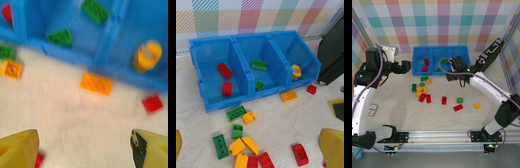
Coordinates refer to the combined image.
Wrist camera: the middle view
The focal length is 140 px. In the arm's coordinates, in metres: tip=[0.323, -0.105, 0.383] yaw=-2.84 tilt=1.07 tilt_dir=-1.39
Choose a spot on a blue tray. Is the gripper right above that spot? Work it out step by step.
Blue tray: pixel (219, 104)
Going straight down, the gripper lands at: (222, 167)
Offset right in the image ≈ -0.027 m
Offset up in the image ≈ 0.168 m
Image right, in the arm's axes = (cos(yaw), sin(yaw)) = (cos(-2.84), sin(-2.84)) = (-0.955, -0.297)
Image up, in the arm's axes = (-sin(yaw), cos(yaw)) = (0.297, -0.955)
Move = offset right * image right + offset up * image up = -0.027 * (-0.955, -0.297) + 0.168 * (0.297, -0.955) = (0.076, -0.152) m
Target = tip + move = (0.323, -0.105) + (0.076, -0.152) = (0.399, -0.257) m
Distance to move = sqrt(0.076^2 + (-0.152)^2) = 0.170 m
Lined up (within 0.02 m)? 0.170 >= 0.02, so no
